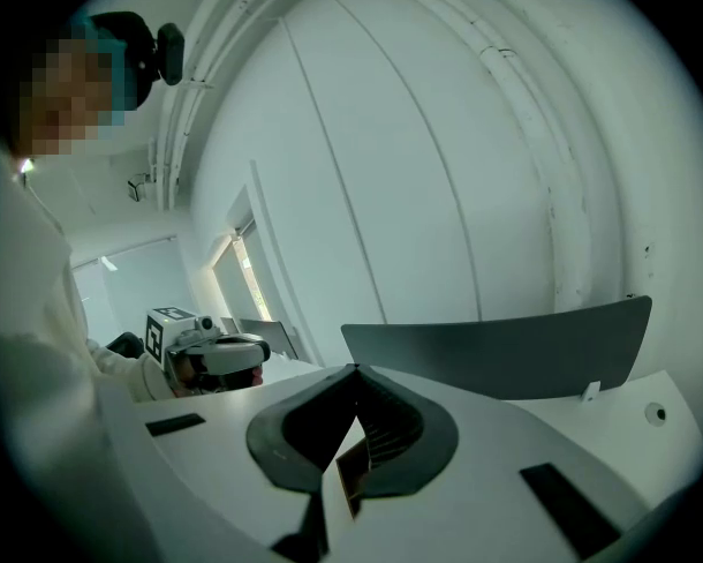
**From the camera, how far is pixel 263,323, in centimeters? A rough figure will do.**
About 96 centimeters

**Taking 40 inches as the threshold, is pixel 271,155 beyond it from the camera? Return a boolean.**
False

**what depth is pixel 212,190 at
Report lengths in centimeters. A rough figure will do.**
About 116 centimeters

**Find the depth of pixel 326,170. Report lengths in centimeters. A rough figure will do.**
About 53 centimeters

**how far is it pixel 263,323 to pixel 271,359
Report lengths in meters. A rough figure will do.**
About 0.24 meters

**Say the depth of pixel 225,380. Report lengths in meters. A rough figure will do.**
About 0.20 meters

